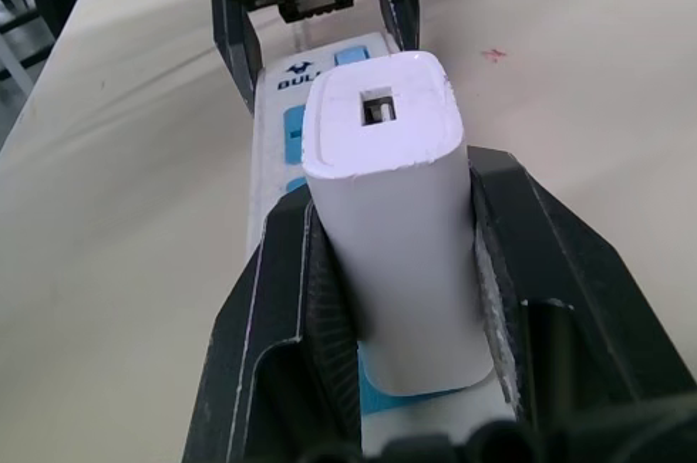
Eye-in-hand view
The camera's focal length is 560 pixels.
Would you mind estimating how wide the charger is?
1.9 centimeters
What's the end-to-end length of the charger?
a: 11.4 centimeters b: 2.7 centimeters c: 5.5 centimeters d: 1.3 centimeters
c: 5.5 centimeters
Give me the range from the camera to the charger.
a: 7.3 centimeters b: 3.5 centimeters
a: 7.3 centimeters
